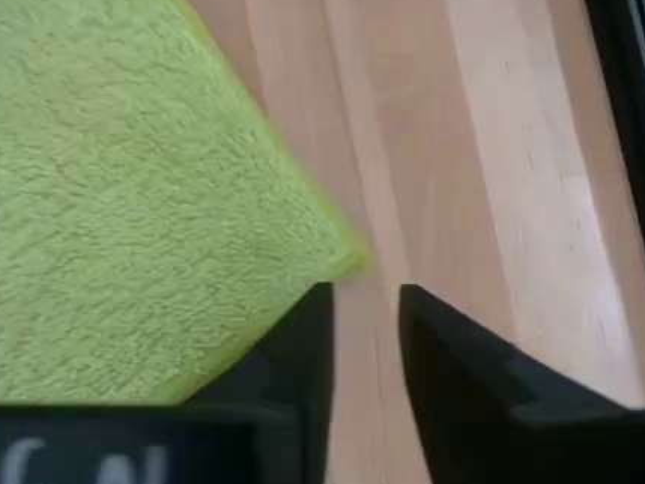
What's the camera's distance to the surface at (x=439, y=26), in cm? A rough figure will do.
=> roughly 21 cm
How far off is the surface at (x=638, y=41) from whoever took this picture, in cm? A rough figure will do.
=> roughly 24 cm
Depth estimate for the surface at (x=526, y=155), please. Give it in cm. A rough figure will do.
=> roughly 22 cm
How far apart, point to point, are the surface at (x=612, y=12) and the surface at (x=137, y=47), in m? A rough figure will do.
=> roughly 0.24 m
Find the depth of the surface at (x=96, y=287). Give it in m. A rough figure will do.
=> roughly 0.14 m
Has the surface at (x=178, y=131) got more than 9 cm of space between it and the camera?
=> yes
